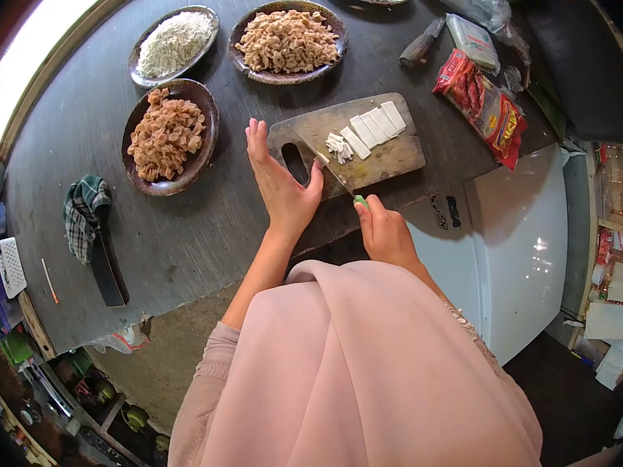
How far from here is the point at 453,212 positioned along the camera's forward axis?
60.7cm

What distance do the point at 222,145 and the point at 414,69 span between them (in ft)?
1.168

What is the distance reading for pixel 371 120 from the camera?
325 millimetres

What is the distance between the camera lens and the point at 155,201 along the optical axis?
0.342m

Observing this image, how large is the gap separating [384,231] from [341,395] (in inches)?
8.48

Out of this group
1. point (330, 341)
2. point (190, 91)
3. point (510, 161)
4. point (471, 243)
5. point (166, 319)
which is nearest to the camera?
point (330, 341)

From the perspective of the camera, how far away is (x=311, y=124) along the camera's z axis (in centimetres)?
32.1

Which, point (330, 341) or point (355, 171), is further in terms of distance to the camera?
point (355, 171)

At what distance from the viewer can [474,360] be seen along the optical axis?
0.127m

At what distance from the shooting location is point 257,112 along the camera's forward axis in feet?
1.076

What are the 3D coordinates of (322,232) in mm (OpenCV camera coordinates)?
(18, -2, 379)

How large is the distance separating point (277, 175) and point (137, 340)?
1709mm

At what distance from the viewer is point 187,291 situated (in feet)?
1.243

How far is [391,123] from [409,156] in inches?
2.32

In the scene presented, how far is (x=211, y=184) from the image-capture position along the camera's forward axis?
1.131ft

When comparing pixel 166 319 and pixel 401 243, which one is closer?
pixel 401 243

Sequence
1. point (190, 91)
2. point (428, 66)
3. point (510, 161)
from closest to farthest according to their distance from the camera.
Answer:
1. point (190, 91)
2. point (428, 66)
3. point (510, 161)

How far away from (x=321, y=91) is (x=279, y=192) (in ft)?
0.592

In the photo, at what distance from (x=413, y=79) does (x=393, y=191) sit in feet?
0.698

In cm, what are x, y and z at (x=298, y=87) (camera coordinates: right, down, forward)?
(-2.1, -22.9, 32.5)

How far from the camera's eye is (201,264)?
370 mm

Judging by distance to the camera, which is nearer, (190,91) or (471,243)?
(190,91)

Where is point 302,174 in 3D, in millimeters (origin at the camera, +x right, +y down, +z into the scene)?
(-14, -90, 353)
